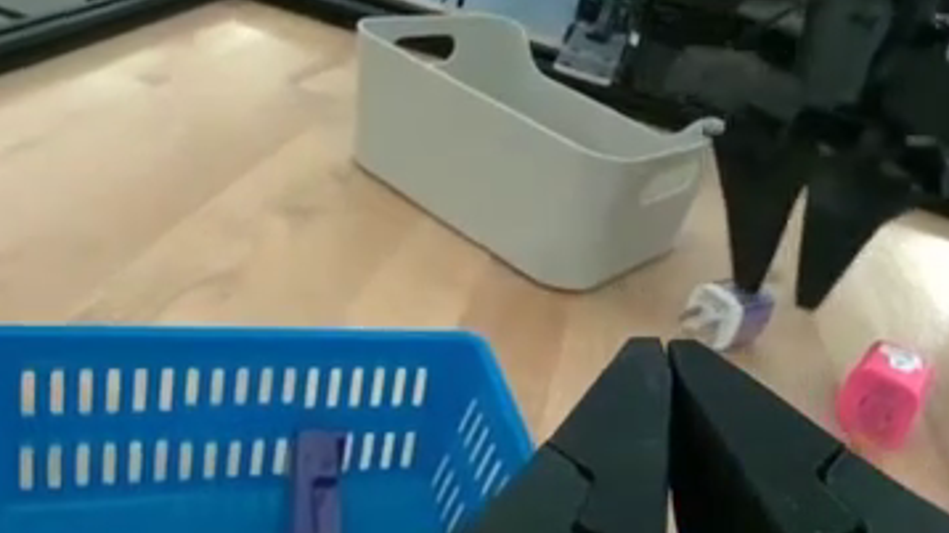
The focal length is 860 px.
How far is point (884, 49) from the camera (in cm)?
38.6
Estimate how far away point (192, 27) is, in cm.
64.9
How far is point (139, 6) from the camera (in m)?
0.62
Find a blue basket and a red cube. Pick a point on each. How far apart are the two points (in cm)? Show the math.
Blue basket: pixel (94, 438), depth ≈ 25.2 cm
Red cube: pixel (884, 391), depth ≈ 39.7 cm
Difference in the image plane ≈ 28.4 cm
Depth difference = 39.7 - 25.2 = 14.5 cm
Distance = √(difference in the image plane² + depth difference²) = √(28.4² + 14.5²) = 31.9 cm
